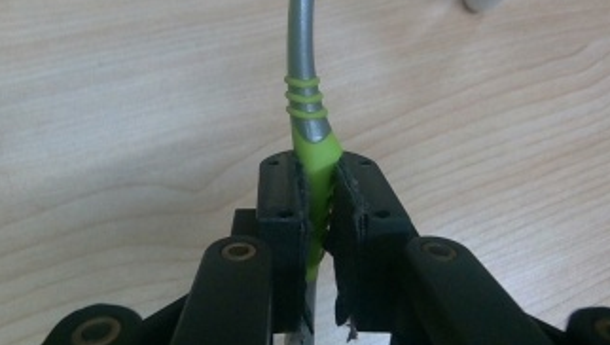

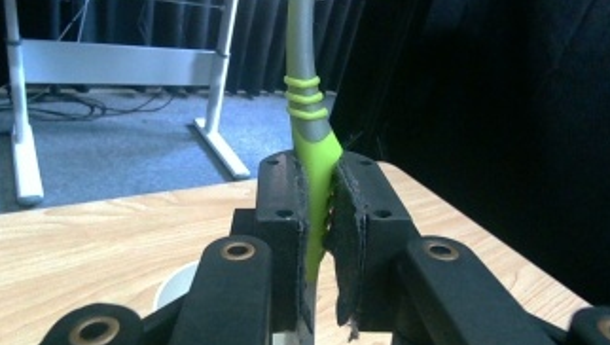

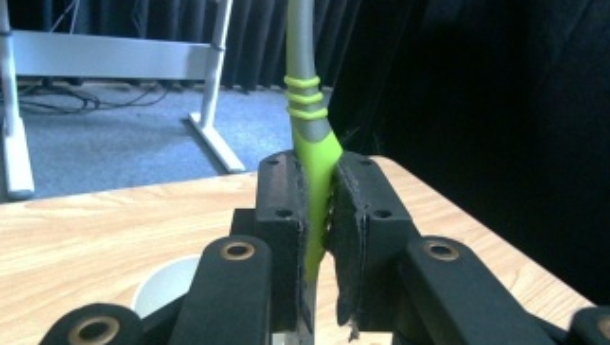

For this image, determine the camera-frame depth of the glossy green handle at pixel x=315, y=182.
0.10 m, roughly.

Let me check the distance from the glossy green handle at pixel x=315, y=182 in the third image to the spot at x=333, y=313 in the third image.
0.26 m or so.

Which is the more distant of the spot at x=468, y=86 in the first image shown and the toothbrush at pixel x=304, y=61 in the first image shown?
The spot at x=468, y=86 in the first image shown is the farther one.

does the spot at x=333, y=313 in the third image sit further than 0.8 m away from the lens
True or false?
False.

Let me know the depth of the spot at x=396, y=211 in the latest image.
Roughly 0.08 m.

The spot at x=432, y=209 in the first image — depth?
I'd say 0.20 m.

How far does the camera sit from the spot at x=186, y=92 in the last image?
Close to 2.12 m.

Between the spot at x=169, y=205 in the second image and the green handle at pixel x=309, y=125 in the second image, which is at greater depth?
The spot at x=169, y=205 in the second image is more distant.

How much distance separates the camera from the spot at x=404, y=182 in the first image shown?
0.20 m, roughly.

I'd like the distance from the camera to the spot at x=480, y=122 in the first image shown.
Close to 0.21 m.

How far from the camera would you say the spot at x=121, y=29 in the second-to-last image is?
About 1.66 m.

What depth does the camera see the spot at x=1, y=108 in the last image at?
I'd estimate 1.52 m.

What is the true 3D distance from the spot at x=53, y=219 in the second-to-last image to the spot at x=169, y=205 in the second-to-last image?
About 0.11 m, straight-line.

